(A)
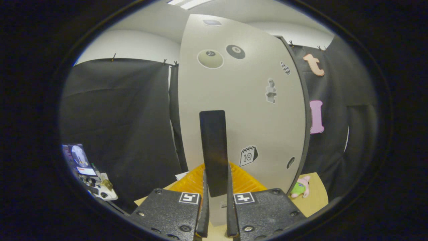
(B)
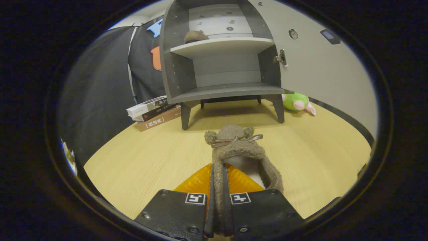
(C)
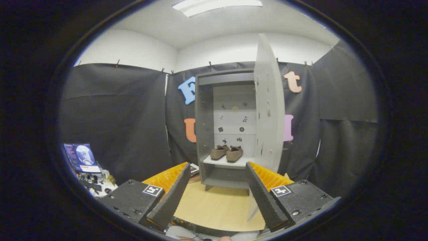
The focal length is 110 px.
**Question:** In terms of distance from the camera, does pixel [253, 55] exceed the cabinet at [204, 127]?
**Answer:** Yes

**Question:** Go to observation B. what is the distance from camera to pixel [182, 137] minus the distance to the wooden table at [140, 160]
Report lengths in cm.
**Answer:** by 9.1 cm

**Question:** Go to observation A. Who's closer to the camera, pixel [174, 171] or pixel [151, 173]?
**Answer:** That would be pixel [151, 173].

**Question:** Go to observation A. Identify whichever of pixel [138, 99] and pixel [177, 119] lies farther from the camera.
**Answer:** The more distant is pixel [177, 119].

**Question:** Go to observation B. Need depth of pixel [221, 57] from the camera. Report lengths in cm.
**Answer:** I'd say 42.0 cm.

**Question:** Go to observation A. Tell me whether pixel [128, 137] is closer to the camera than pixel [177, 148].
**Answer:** Yes

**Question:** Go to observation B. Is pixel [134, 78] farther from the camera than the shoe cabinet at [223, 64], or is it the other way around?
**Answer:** pixel [134, 78]

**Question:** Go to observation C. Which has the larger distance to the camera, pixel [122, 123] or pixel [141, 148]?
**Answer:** Probably pixel [141, 148].

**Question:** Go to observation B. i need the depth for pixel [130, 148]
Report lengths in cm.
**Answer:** The camera is 27.7 cm from pixel [130, 148].

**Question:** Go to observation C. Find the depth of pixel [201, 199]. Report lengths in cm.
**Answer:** Its depth is about 60.8 cm.

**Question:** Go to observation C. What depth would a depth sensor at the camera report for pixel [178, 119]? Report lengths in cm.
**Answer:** Close to 122.6 cm.

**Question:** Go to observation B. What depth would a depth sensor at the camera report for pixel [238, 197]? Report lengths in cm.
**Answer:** Depth: 6.4 cm.

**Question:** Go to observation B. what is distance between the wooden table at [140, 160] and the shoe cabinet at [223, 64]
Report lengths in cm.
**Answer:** 54.1 cm or so.

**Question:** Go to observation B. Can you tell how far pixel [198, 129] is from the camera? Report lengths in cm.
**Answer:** Roughly 34.8 cm from the viewpoint.

